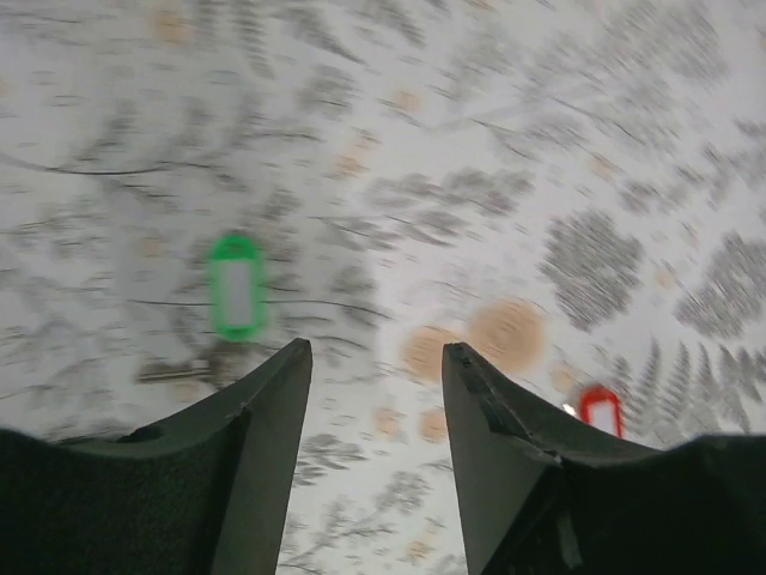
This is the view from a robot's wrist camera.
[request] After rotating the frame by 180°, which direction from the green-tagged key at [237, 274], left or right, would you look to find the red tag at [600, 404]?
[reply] Left.
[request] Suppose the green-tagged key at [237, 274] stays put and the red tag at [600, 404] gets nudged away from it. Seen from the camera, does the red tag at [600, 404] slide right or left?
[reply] Right.
